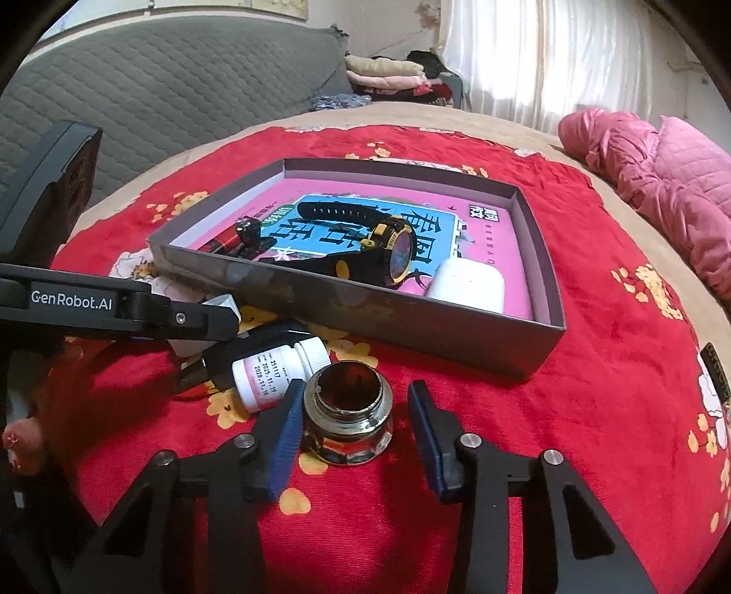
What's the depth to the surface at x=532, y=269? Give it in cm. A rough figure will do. About 17 cm.
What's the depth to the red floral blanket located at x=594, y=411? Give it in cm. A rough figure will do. About 11 cm.
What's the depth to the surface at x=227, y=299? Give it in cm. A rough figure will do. About 16 cm.
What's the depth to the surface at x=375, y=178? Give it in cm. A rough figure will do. About 31 cm.
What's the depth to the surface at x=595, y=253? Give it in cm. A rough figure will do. About 22 cm.
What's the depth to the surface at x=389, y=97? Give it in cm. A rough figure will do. About 141 cm.
